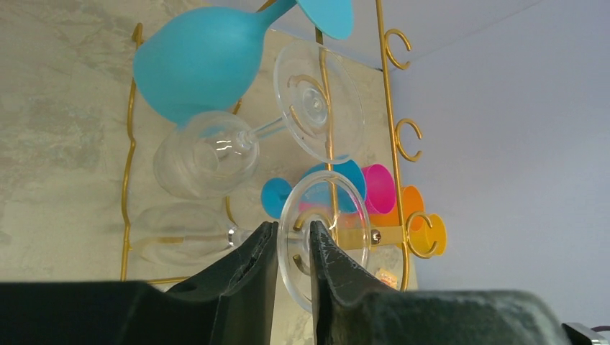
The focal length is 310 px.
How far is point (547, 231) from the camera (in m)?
0.653
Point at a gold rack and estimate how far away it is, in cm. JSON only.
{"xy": [393, 233], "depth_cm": 21.7}
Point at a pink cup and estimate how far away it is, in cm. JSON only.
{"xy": [375, 172], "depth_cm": 52.2}
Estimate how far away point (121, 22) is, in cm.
43.0
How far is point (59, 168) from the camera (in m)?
0.357
